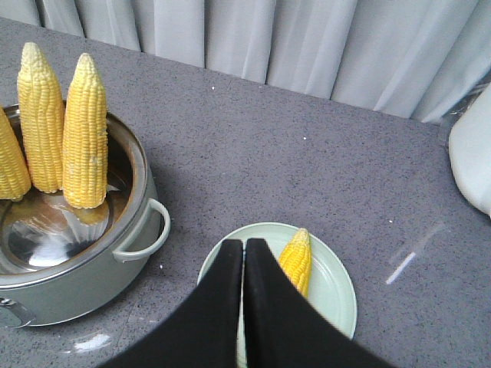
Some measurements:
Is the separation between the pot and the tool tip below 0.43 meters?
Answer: Yes.
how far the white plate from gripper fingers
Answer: 0.387 meters.
